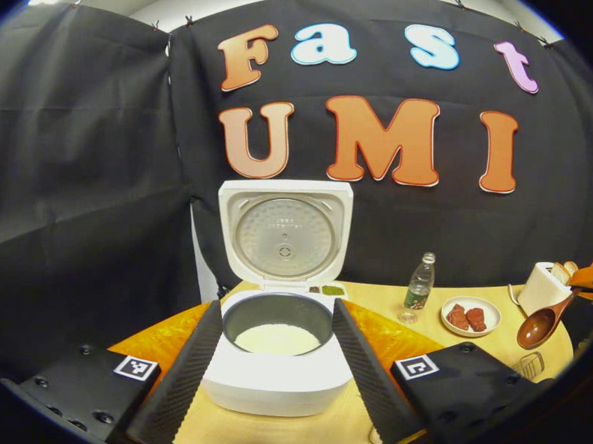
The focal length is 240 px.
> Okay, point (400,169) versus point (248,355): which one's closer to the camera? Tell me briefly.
Going with point (248,355).
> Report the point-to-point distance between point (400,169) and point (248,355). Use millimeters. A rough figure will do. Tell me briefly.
700 mm
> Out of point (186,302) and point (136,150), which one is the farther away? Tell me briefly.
Point (186,302) is further.
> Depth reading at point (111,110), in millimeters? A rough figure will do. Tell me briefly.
Roughly 597 mm from the viewpoint.
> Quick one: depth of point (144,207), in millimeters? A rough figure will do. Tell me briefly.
Its depth is about 815 mm.
